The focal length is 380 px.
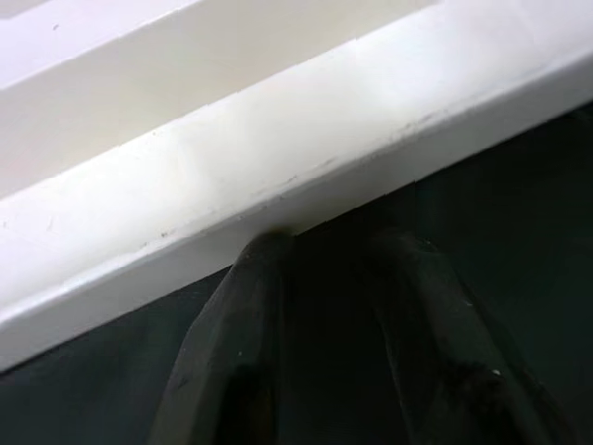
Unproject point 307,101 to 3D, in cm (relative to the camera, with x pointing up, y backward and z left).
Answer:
(4.0, -12.8, -0.2)

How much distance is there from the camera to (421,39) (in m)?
0.128

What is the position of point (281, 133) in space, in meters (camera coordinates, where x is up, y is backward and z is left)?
(0.028, -0.125, 0.006)

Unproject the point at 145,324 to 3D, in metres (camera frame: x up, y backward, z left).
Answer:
(-0.030, -0.109, 0.045)

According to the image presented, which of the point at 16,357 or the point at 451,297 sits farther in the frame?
the point at 16,357

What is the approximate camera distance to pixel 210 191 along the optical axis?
11.9 cm

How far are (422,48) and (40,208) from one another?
14.0 centimetres

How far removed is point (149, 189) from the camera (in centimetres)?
12.4

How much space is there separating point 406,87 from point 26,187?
0.130 metres

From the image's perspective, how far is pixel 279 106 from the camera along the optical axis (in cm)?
13.0

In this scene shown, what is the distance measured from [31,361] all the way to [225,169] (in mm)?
82

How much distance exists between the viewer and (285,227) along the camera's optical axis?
0.099 metres

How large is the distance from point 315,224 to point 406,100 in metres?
0.050

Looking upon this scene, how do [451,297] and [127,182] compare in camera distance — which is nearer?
[451,297]

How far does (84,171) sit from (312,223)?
0.275ft

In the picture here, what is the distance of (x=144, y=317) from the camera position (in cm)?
11.0

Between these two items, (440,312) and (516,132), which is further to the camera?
(516,132)

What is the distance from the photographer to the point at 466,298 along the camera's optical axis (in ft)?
0.203

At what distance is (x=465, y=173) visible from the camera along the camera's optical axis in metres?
0.110

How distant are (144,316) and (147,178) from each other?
0.045m

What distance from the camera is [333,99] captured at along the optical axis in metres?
0.126
